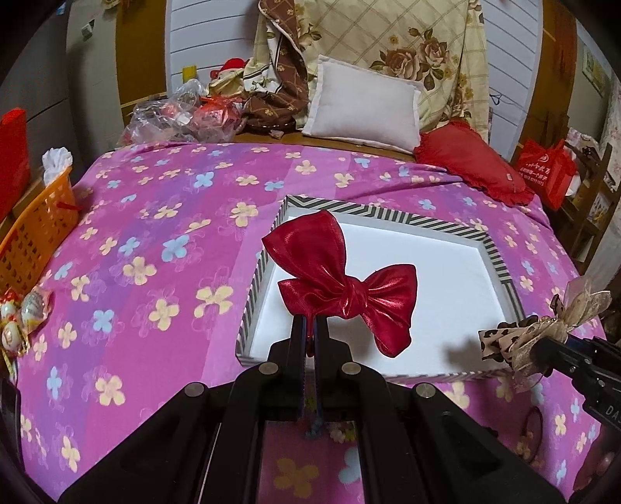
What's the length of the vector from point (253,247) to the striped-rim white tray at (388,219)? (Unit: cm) 19 centimeters
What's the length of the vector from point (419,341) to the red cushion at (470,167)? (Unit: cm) 58 centimeters
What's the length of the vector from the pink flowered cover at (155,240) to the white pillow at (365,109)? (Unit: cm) 73 centimeters
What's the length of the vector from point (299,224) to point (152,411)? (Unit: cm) 21 centimeters
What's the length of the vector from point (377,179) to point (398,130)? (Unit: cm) 41 centimeters
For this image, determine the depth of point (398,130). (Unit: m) 0.67 meters
